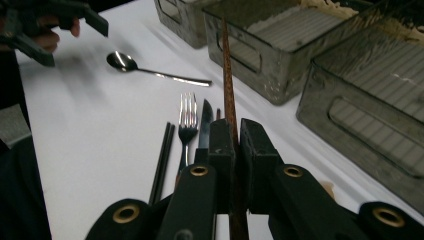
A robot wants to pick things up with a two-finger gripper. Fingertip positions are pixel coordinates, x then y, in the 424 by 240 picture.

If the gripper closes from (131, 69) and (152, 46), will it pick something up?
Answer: No

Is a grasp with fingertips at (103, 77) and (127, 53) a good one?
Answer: Yes

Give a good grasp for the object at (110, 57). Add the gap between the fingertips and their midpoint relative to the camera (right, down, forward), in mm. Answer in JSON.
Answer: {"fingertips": [[104, 77], [128, 53]], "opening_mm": 66, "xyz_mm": [-156, -91, 357]}

